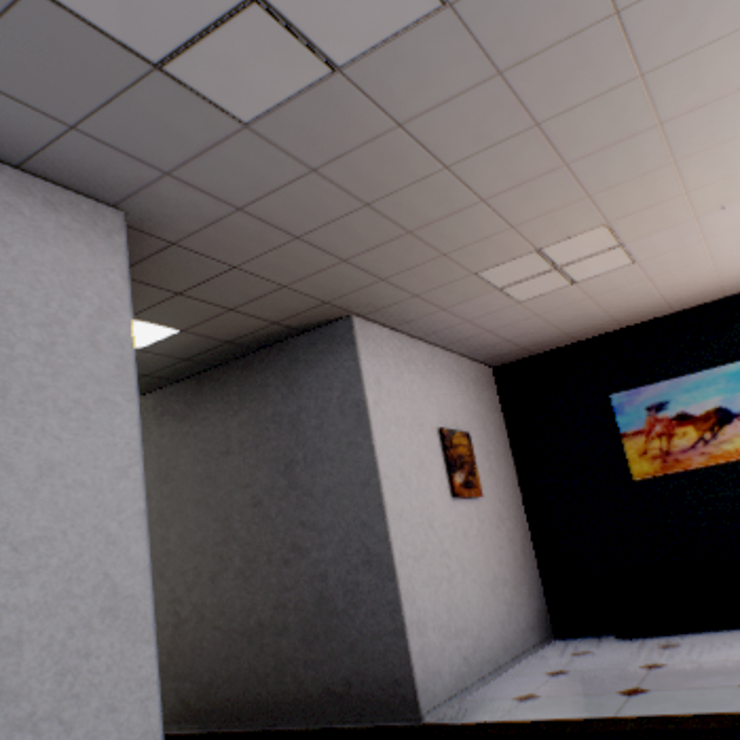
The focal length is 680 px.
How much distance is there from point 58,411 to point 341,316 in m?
2.90

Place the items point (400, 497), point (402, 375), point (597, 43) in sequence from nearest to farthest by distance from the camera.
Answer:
point (597, 43)
point (400, 497)
point (402, 375)

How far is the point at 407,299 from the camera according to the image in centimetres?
531

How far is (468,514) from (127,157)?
14.5ft

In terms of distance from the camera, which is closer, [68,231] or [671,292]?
[68,231]

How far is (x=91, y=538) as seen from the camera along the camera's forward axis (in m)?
2.77

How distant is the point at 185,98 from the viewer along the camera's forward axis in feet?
8.86

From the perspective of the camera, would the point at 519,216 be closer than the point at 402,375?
Yes

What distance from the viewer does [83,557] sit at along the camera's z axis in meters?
2.72

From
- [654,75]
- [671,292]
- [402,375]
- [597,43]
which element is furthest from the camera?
[671,292]

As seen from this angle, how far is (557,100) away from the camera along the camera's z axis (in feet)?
10.3

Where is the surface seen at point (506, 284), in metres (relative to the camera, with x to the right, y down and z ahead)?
(1.08, -0.69, 5.37)

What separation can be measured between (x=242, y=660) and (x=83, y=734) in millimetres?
3173

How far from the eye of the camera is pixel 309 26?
2.45 metres

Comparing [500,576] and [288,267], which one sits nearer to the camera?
[288,267]

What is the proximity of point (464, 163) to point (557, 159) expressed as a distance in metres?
0.54

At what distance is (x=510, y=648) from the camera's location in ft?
20.3

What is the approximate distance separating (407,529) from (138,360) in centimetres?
260

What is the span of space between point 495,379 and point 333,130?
5.26m

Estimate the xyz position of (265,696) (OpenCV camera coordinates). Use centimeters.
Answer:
(-82, 255, 537)

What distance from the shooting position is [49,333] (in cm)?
287

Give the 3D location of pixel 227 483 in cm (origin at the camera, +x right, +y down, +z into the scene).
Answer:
(-124, 97, 589)

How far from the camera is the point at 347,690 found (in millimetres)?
4996
